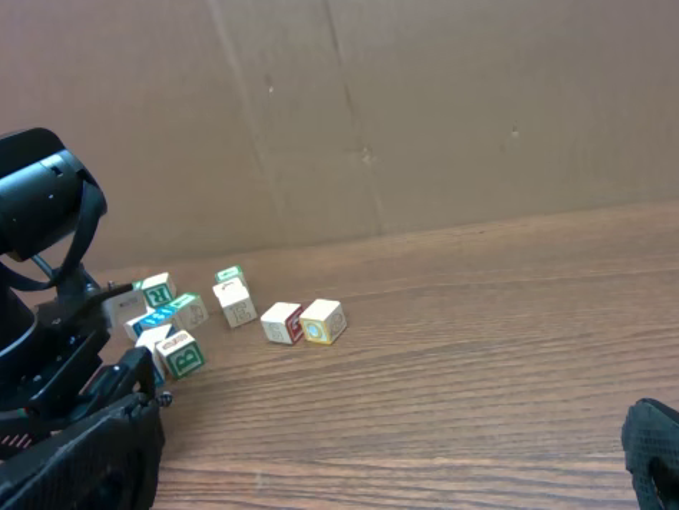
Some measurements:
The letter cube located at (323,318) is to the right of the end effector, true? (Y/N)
N.

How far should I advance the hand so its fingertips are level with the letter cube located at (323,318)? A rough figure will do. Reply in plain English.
Along the tool axis, the letter cube located at (323,318) sits beyond the tool tip by 0.29 m.

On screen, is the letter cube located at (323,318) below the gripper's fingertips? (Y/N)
N.

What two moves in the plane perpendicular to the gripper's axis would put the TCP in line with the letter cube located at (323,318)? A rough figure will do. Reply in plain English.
The in-plane displacement from the gripper axis to the letter cube located at (323,318) amounts to 0.08 m left and 0.17 m down.

